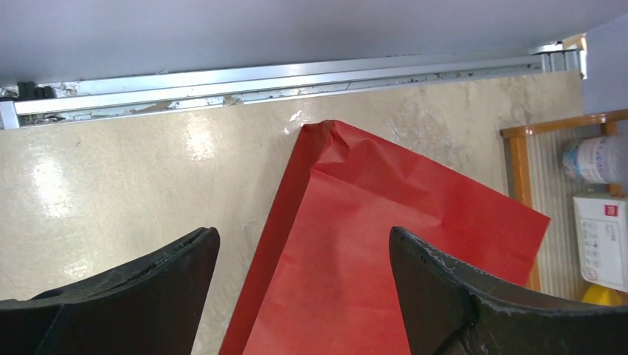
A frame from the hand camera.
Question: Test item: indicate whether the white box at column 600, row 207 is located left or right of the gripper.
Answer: right

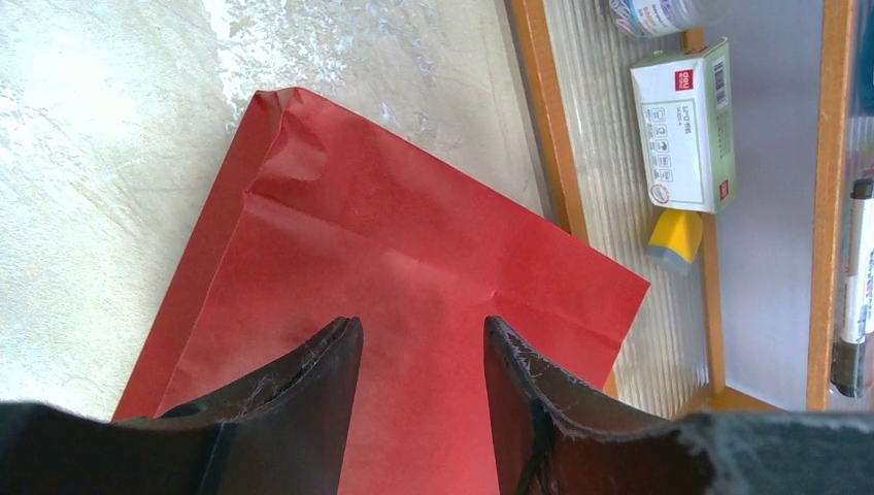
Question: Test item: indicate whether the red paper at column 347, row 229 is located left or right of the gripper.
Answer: left

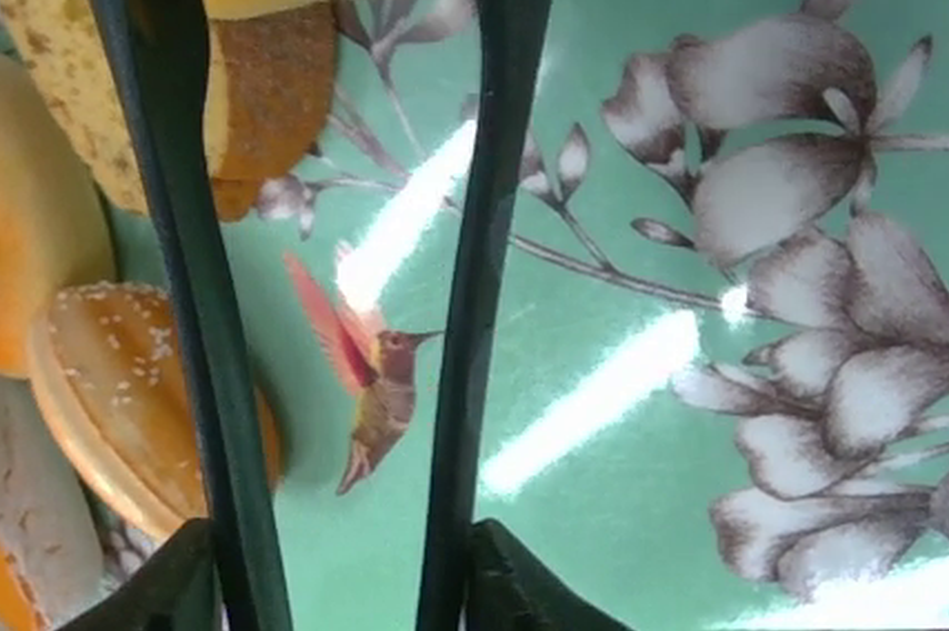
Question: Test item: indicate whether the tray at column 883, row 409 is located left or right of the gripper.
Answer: right

